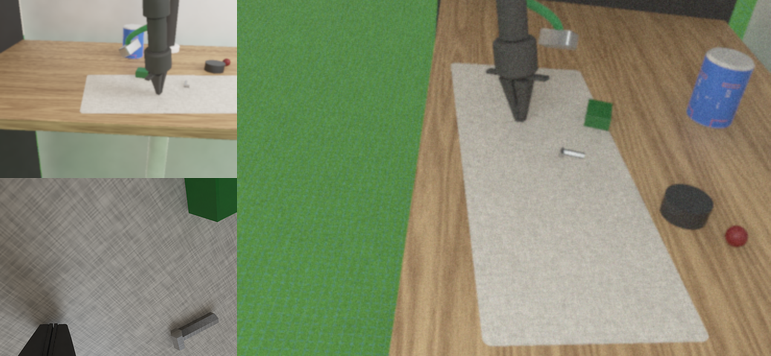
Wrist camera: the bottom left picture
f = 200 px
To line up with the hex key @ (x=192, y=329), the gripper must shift right.
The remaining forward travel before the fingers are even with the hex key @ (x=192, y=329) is 0.020 metres.
